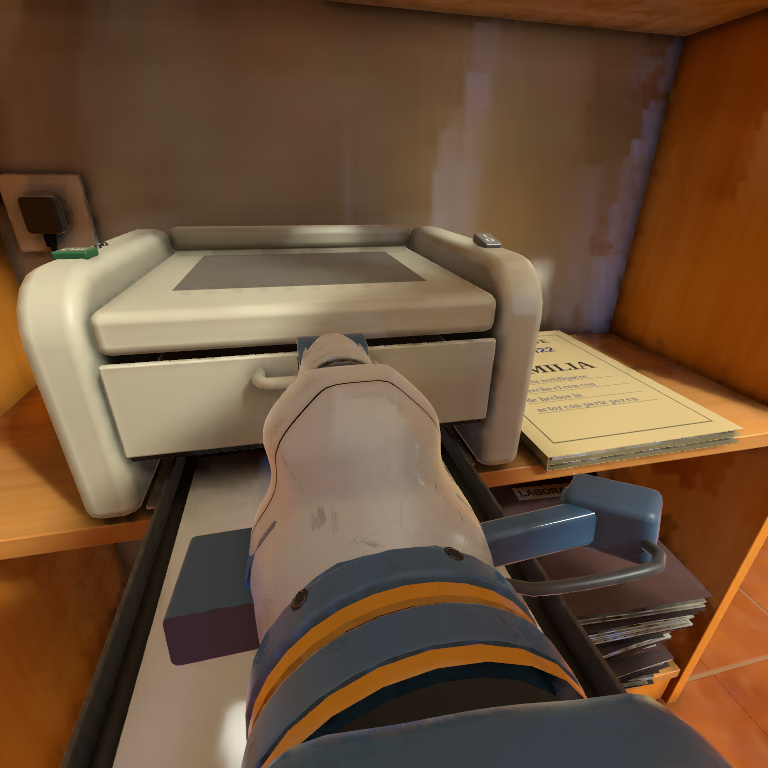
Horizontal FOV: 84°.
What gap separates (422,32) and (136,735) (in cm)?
67.7

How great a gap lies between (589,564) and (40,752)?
708 millimetres

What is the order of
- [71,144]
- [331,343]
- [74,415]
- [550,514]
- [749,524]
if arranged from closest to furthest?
[550,514] → [331,343] → [74,415] → [71,144] → [749,524]

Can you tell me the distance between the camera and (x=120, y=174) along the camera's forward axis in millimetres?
499

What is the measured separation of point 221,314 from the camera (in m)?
0.278

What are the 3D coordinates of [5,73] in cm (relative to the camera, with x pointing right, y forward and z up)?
(-39.5, 44.0, 32.4)

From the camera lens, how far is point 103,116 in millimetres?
473

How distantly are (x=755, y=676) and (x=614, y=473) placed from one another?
0.423m

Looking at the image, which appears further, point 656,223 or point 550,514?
point 656,223

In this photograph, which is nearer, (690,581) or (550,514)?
(550,514)

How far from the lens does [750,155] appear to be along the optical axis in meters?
0.506

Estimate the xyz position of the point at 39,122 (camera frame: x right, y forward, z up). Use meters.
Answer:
(-0.378, 0.463, 0.287)

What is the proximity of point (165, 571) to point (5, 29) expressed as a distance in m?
0.559

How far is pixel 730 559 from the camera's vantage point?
573 millimetres

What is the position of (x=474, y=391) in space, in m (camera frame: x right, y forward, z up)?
(0.073, 0.340, -0.006)

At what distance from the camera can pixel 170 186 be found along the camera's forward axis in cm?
51.5

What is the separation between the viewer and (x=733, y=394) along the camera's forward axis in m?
0.539

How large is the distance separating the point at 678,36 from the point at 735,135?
0.572 ft

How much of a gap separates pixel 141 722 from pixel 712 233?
746mm

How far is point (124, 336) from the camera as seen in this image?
269 mm

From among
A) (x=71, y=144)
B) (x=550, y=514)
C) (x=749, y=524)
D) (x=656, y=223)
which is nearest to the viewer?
(x=550, y=514)

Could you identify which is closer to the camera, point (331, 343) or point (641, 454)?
point (331, 343)

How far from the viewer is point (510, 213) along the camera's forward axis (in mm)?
624
